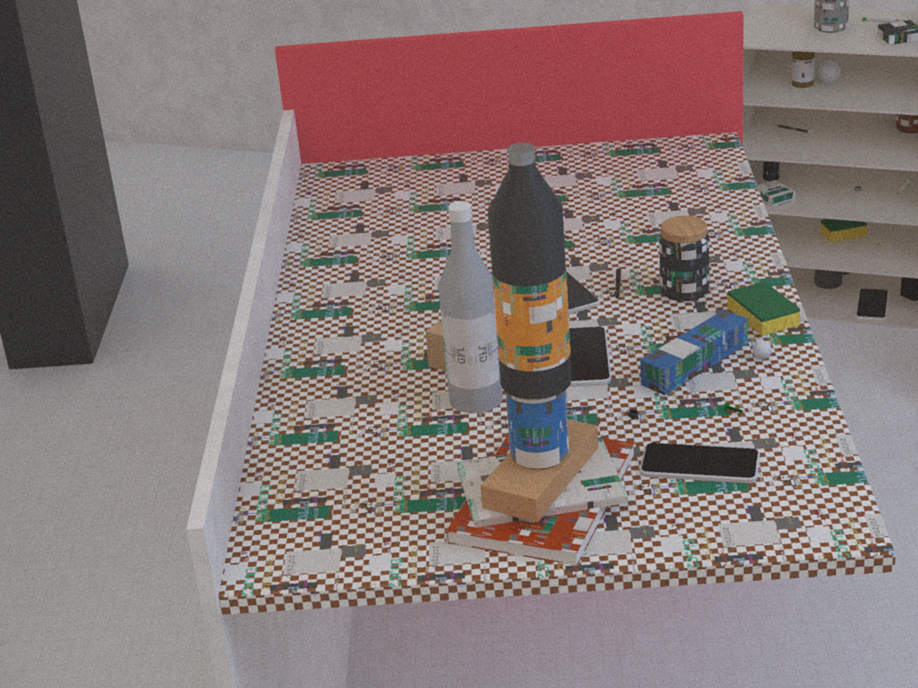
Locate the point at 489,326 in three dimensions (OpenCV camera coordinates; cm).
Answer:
(4.1, -2.4, 230.2)

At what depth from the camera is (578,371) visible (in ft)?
7.938

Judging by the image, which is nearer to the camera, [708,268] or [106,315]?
[708,268]

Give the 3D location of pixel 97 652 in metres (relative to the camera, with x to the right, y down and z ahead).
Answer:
(-0.737, 0.629, 3.449)

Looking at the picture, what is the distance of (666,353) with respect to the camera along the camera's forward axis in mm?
2375

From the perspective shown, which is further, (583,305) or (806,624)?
(806,624)

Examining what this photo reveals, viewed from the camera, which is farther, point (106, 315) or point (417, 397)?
point (106, 315)

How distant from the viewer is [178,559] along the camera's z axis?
3.705 m

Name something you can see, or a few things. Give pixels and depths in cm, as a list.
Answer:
- box (541, 485): 207.9 cm
- bottle (529, 281): 196.5 cm

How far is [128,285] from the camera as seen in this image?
15.995 feet

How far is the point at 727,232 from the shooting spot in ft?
9.125

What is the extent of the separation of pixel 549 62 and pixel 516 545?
126.1 centimetres

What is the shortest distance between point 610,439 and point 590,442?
0.235ft

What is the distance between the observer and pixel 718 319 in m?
2.446

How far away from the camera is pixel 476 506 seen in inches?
83.19

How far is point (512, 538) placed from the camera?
2067 millimetres

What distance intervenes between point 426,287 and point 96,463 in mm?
1639

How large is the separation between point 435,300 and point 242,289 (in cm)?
32.2
